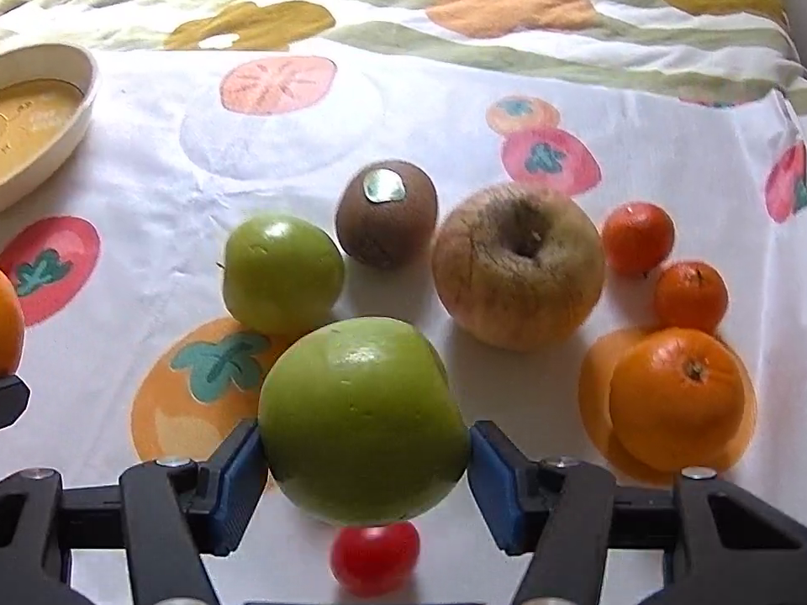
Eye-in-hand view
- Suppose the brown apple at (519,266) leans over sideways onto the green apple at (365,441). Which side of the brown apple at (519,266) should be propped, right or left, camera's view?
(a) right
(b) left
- b
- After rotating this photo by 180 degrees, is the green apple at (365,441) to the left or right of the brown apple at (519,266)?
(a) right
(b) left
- a
